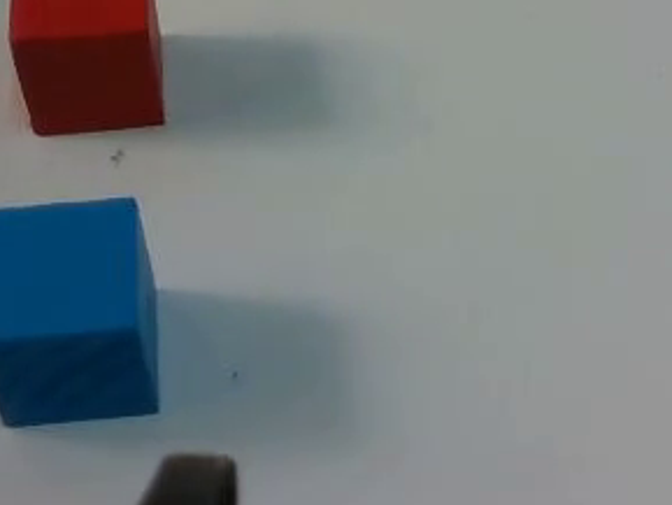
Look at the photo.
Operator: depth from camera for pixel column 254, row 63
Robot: 546 millimeters
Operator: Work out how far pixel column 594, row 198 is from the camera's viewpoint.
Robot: 498 millimeters
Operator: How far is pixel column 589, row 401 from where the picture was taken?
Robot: 447 millimeters
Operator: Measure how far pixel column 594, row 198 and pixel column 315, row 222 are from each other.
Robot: 98 millimeters
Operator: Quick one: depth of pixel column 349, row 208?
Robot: 499 millimeters
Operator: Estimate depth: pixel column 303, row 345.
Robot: 463 millimeters
